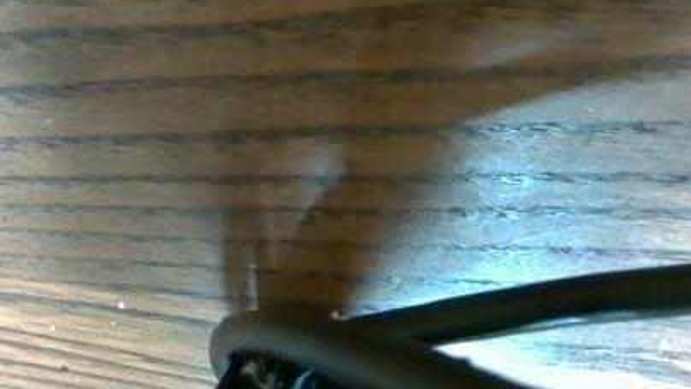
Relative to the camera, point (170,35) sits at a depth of 6.3 centimetres.
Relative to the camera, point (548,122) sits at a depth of 6.5 centimetres.
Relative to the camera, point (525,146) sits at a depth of 6.8 centimetres.
